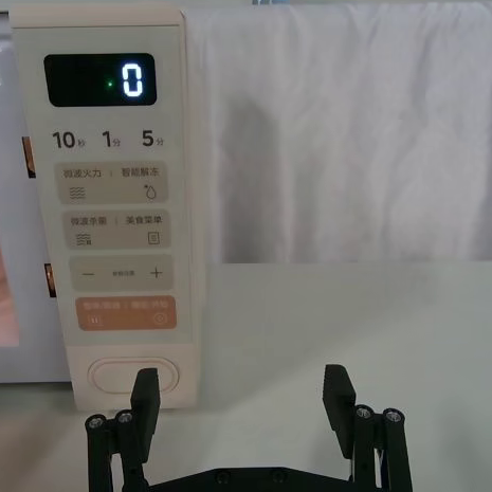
The longest visible dimension of the orange key at pixel 125,315 is 2.3 inches.
The orange key at pixel 125,315 has a depth from the camera of 9.8 inches.
